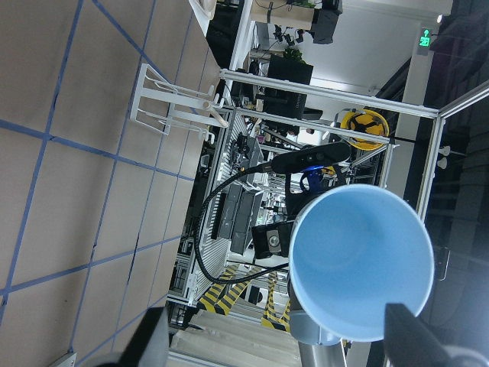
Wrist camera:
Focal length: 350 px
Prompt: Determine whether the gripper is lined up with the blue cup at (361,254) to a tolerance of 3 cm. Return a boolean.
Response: False

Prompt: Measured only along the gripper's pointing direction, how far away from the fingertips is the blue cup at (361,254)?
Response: 8.0 cm

